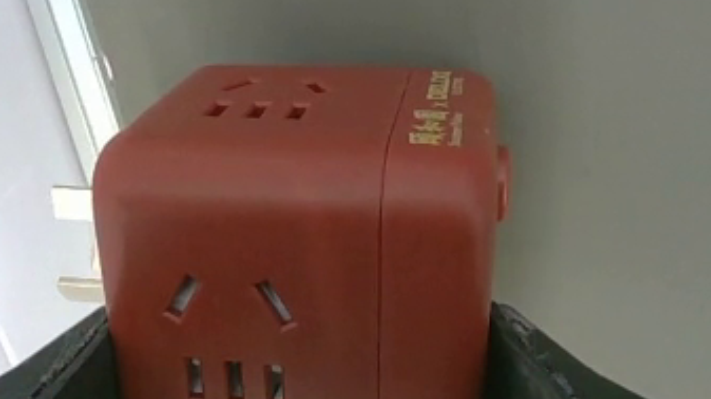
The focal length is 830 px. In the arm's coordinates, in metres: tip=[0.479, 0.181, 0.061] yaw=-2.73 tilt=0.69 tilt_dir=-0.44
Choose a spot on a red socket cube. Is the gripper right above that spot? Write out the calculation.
Red socket cube: pixel (268, 258)
Spot straight below the gripper: (305, 322)
Gap right in the image ≈ 0.009 m (measured in the arm's xy plane; from this camera angle, the point appears left of the landing spot)
Gap up in the image ≈ 0.026 m
Image right, in the arm's axes = (cos(yaw), sin(yaw)) = (cos(-2.73), sin(-2.73)) = (-0.916, -0.400)
Image up, in the arm's axes = (-sin(yaw), cos(yaw)) = (0.400, -0.916)
Move = gap right * image right + gap up * image up = 0.009 * (-0.916, -0.400) + 0.026 * (0.400, -0.916) = (0.002, -0.027) m
Goal = tip + move = (0.479, 0.181) + (0.002, -0.027) = (0.481, 0.154) m
Length of the move = sqrt(0.002^2 + (-0.027)^2) = 0.027 m
Lined up (within 0.02 m)? 0.027 >= 0.02, so no
